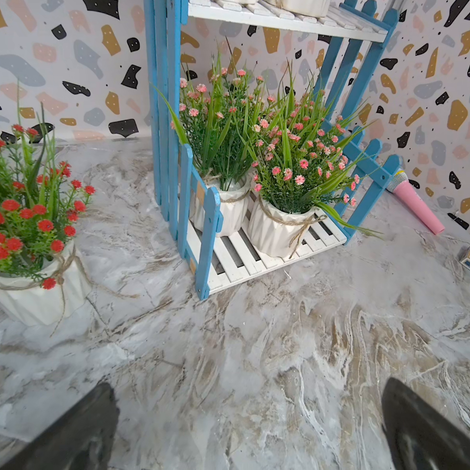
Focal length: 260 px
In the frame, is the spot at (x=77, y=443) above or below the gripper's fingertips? below
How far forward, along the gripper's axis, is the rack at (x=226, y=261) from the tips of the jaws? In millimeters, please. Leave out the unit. 270
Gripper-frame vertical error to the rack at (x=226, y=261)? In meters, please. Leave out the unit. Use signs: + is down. 0.107
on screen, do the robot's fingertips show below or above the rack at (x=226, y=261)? below
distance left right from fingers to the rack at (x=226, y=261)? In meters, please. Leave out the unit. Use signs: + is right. -0.033
